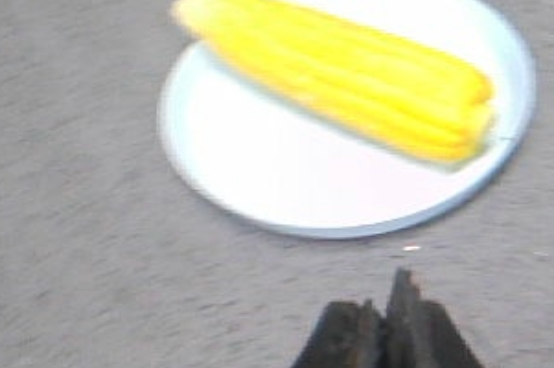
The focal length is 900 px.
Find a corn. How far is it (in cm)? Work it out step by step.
Location: (409, 96)
Opposite edges: (312, 111), (348, 21)
Size in the image = √((348 - 312)² + (111 - 21)²) = 97 px
Real size ≈ 4.7 cm
Depth = focal length · real size / size in the image = 900 · 4.7 / 97 = 43.6 cm
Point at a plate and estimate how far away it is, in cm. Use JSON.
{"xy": [265, 161], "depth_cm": 43.8}
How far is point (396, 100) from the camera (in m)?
0.405
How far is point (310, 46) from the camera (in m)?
0.432
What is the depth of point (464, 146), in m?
0.403
